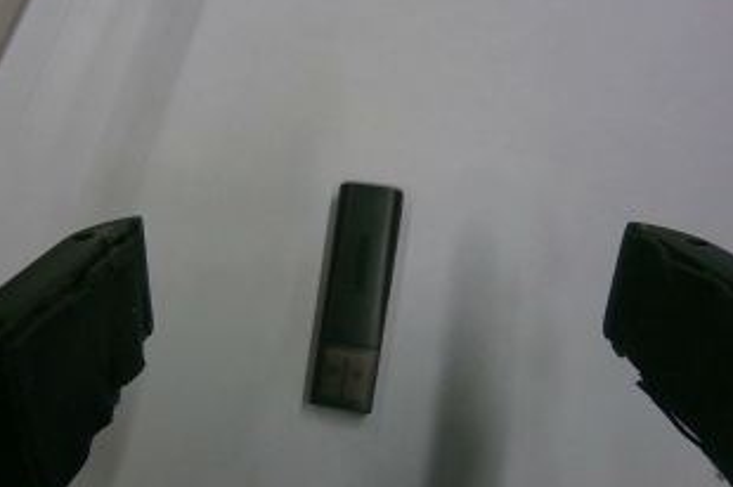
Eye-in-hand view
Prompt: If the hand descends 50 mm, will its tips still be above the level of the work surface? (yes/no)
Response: no

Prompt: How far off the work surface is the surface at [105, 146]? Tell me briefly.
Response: It's 0 mm up.

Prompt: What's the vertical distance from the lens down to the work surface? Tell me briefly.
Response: It's 142 mm up.

